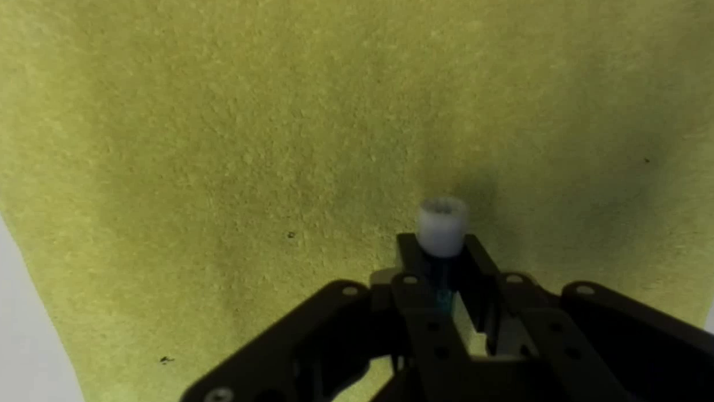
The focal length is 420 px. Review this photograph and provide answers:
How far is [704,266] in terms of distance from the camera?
21.6 cm

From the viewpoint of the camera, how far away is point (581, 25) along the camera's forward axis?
0.582ft

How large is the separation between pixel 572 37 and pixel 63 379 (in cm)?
31.8

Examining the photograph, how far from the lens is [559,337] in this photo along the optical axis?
9.3 cm

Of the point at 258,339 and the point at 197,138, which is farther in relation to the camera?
the point at 197,138

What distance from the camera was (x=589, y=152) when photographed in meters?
0.196

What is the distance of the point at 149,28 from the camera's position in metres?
0.180

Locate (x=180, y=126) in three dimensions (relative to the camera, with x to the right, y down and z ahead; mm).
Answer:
(-81, -34, 195)

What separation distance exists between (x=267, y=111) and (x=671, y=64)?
7.04 inches

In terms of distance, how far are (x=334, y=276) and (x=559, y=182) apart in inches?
4.74

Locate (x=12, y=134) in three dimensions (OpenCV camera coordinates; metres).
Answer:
(-0.159, -0.031, 0.197)

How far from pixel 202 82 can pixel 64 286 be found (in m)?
0.135

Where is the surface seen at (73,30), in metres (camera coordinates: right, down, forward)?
(-0.120, -0.073, 0.181)

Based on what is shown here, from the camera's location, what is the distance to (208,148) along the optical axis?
198mm

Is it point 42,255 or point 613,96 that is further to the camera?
point 42,255

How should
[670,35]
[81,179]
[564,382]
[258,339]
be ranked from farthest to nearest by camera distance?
[81,179], [670,35], [258,339], [564,382]

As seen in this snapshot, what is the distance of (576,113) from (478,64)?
0.167 feet

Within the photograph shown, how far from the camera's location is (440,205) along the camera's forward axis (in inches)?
6.24

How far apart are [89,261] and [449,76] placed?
201mm

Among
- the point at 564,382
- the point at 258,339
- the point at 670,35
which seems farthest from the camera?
the point at 670,35

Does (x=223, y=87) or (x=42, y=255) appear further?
(x=42, y=255)

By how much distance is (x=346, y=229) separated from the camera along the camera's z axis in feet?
0.689

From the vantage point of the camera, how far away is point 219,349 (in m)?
0.234
